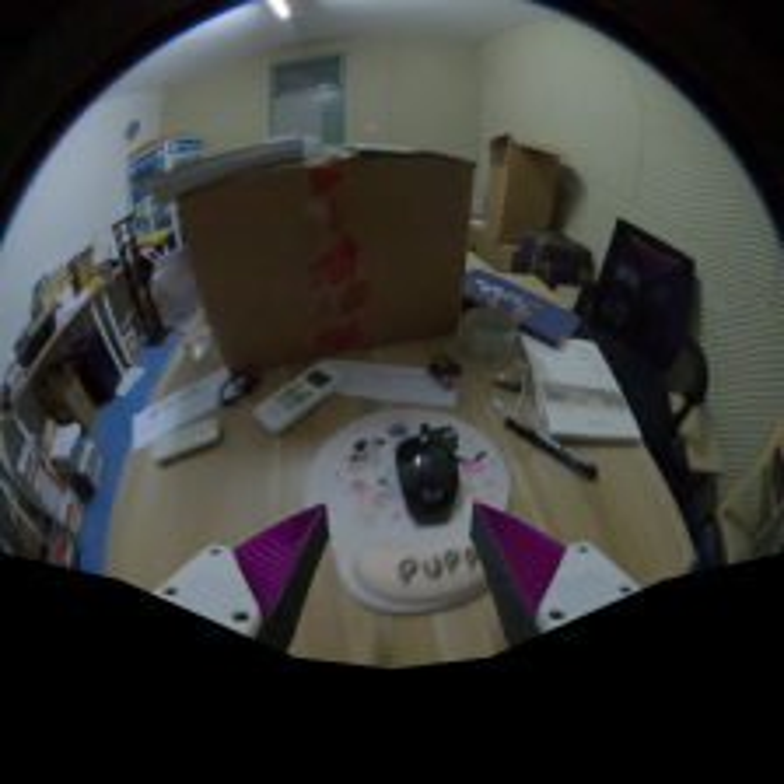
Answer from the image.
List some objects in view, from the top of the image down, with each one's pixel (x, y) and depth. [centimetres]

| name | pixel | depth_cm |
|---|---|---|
| cardboard box | [523, 173] | 146.8 |
| cardboard box | [495, 253] | 191.1 |
| cardboard box | [316, 257] | 38.1 |
| clear plastic bottle | [173, 278] | 39.8 |
| white paper sheet | [393, 383] | 45.8 |
| white book | [579, 397] | 40.7 |
| white paper sheet | [201, 397] | 43.6 |
| white remote control | [295, 400] | 40.8 |
| white remote control | [197, 435] | 36.2 |
| black marker pen | [568, 456] | 33.7 |
| black computer mouse | [425, 467] | 30.0 |
| round mouse pad | [393, 565] | 24.9 |

